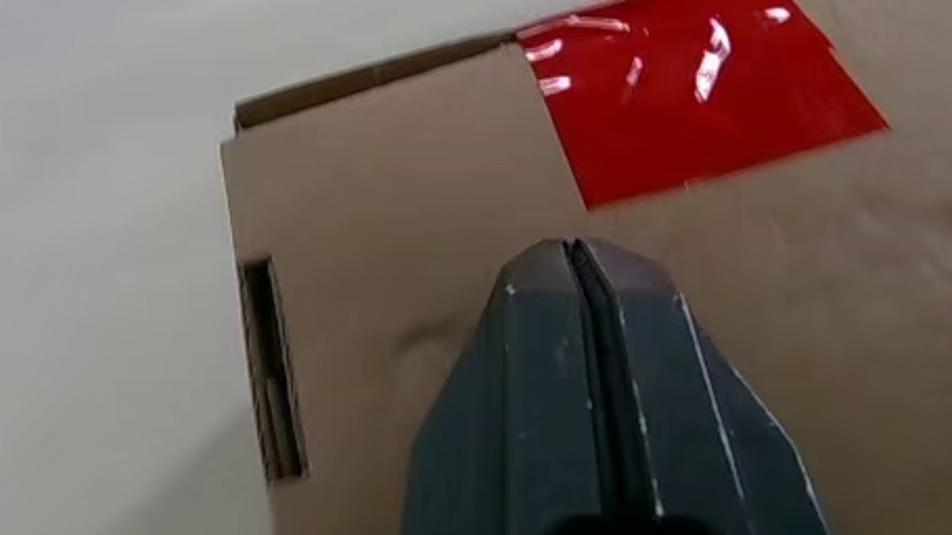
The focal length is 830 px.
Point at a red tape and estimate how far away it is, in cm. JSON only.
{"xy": [704, 101], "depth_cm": 12.1}
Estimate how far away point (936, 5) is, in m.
0.126
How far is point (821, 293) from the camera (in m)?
0.101
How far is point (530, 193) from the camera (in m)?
0.112
